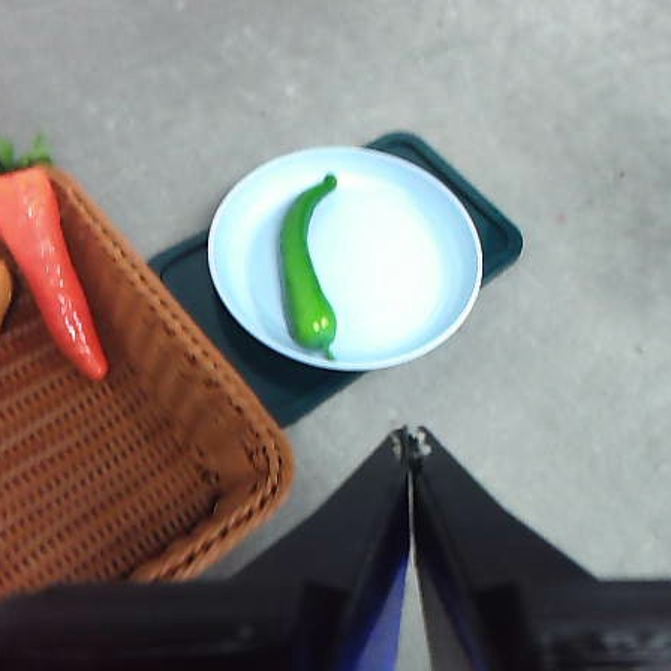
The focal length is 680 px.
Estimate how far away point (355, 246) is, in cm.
54.1
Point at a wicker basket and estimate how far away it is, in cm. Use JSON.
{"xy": [62, 477], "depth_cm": 40.4}
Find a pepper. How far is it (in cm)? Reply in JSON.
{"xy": [312, 319], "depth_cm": 47.1}
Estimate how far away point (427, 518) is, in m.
0.100
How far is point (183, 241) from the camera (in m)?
0.514
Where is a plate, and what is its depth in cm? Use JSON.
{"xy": [391, 240], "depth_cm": 54.9}
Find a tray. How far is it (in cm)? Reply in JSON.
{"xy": [291, 387], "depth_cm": 46.5}
